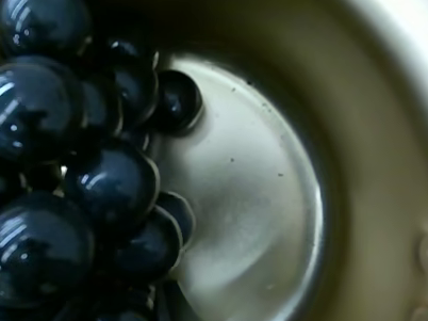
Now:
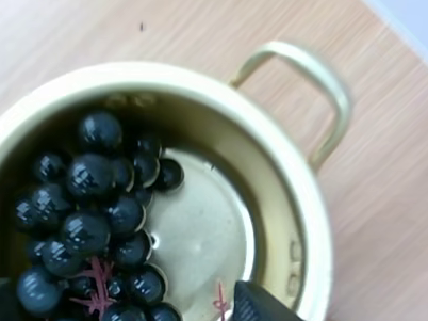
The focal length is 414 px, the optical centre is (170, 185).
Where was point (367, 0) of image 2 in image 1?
out of view
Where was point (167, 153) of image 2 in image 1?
[171, 60]
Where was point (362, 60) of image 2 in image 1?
out of view
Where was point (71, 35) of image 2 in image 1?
out of view
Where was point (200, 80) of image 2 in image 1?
out of view
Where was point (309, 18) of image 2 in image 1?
out of view
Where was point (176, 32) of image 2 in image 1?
out of view
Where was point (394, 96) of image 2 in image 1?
out of view
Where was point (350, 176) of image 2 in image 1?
out of view
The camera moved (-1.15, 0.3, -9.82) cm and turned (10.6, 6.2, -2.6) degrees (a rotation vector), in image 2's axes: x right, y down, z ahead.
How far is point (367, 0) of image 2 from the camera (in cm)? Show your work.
Match in image 1: out of view, so can't triangulate
Estimated depth ≈ 25.6 cm
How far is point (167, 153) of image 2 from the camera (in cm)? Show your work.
Match in image 1: (171, 60)
Lens distortion: small
Corrected for the turn = (171, 60) rotated by (-10.6, -6.2, 2.6) degrees = (131, 139)
Parallax in x = 131 - 167 = -36 px
Pixels from centre = 131 - 170 = -39 px
Depth = (focal length × move right - pixels from centre × move ahead) / parallax = (414 × (-1.15) - (-39) × (-9.82)) / (-36) = (-476.1 - 382.98) / (-36) = -859.08 / (-36) = 23.9 cm
